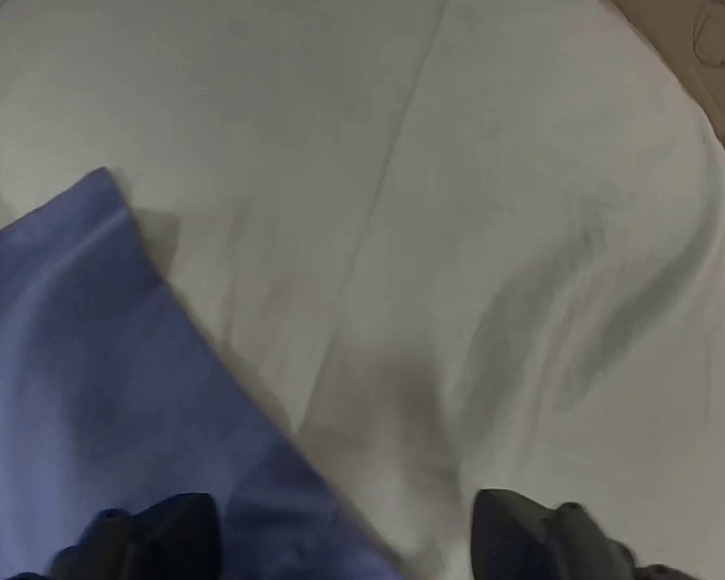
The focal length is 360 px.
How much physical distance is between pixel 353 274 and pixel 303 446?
0.07 meters

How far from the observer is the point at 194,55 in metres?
0.20

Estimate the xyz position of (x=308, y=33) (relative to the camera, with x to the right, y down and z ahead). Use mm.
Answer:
(-33, -176, 211)

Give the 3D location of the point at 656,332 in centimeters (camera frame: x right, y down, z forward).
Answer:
(15.1, 1.5, 14.7)

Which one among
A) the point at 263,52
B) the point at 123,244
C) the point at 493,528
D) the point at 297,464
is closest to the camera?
the point at 493,528

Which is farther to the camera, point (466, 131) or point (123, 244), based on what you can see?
point (466, 131)

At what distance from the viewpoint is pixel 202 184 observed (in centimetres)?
15.1

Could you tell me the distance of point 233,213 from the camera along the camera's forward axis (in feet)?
0.48

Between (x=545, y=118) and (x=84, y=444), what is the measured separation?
0.951 feet

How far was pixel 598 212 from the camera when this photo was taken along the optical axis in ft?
0.56

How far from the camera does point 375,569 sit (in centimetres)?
9.5

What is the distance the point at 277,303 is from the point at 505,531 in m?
0.11

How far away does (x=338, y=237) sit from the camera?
146 millimetres

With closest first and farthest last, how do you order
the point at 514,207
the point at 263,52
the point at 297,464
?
1. the point at 297,464
2. the point at 514,207
3. the point at 263,52

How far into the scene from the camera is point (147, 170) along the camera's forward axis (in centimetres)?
15.2

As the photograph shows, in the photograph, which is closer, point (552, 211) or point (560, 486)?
point (560, 486)

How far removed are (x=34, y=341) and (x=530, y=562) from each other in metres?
0.19

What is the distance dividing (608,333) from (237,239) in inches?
6.57

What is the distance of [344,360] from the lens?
12.6 cm

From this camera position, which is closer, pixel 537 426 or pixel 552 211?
pixel 537 426

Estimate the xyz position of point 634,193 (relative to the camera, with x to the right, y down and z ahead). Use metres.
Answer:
(0.169, -0.066, 0.185)

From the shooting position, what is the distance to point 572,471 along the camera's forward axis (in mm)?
117

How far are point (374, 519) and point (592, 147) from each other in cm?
24.0
